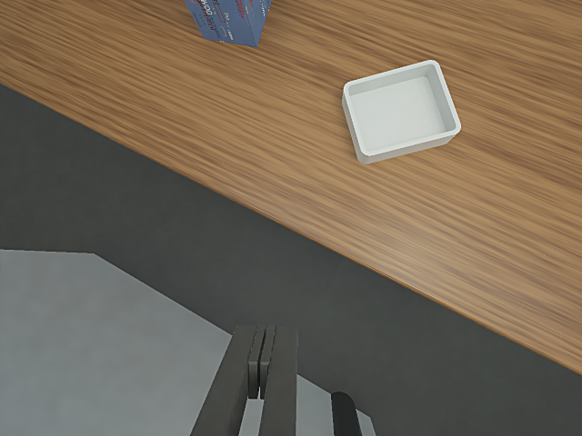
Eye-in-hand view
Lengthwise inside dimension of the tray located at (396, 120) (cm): 9.2
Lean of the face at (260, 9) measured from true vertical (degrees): 0
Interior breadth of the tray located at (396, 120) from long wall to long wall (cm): 7.7
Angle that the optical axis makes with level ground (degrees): 79
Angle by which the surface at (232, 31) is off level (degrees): 90
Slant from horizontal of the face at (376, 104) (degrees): 0
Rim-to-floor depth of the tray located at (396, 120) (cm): 2.0
